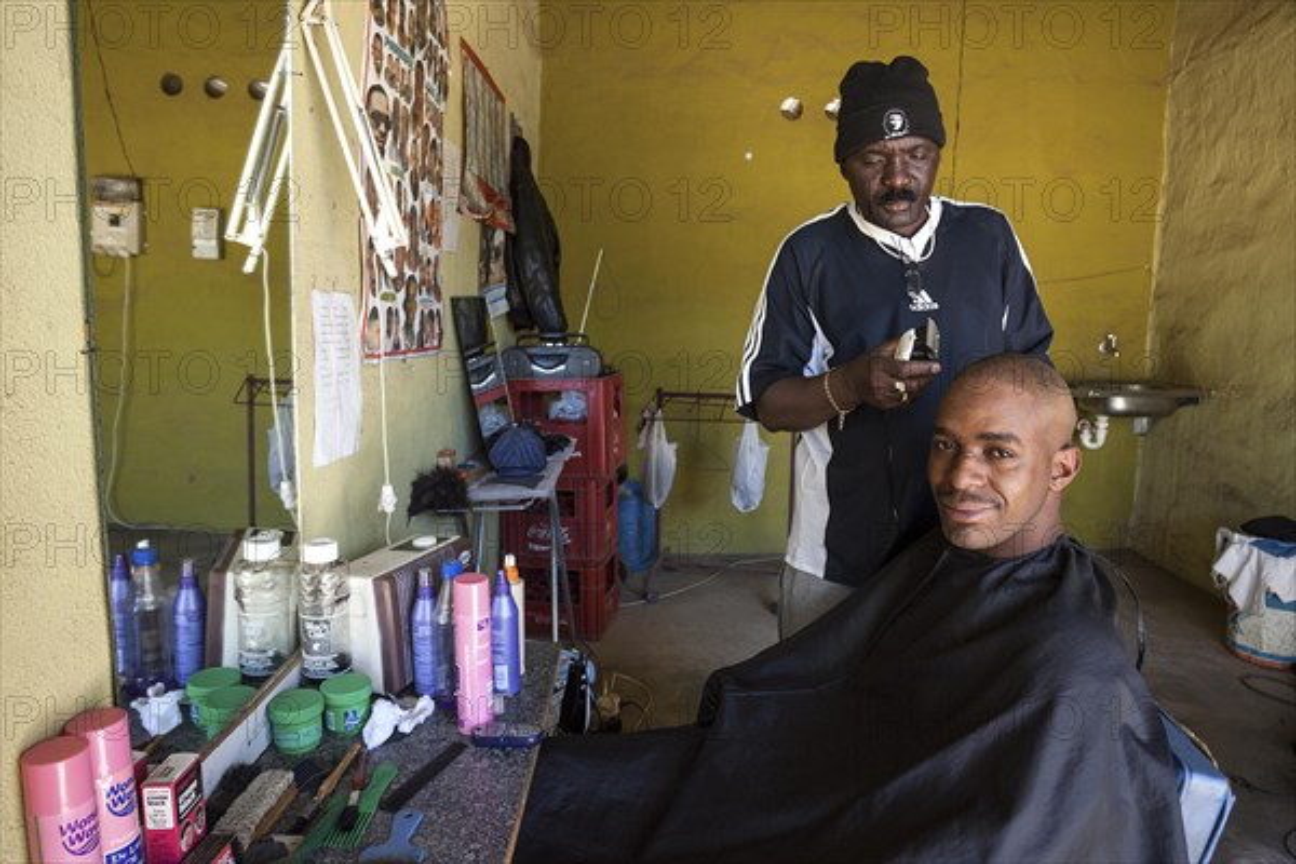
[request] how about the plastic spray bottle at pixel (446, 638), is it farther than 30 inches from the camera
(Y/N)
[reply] Y.
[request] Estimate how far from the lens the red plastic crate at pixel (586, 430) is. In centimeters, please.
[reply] 290.3 centimeters.
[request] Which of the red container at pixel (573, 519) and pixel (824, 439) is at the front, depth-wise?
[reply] Pixel (824, 439).
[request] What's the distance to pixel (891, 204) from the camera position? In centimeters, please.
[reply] 142.8 centimeters.
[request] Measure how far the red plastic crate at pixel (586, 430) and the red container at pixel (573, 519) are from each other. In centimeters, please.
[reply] 26.4 centimeters.
